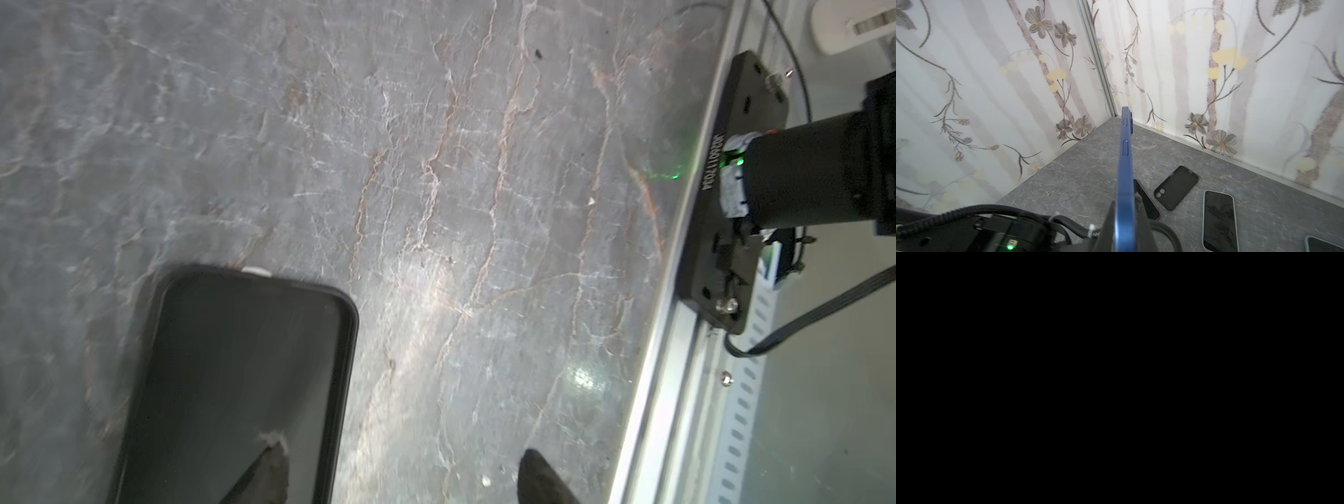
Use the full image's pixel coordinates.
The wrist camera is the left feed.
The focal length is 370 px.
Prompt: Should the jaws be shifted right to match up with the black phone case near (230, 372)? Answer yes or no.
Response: No.

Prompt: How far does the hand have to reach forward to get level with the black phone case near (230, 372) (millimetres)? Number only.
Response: 46

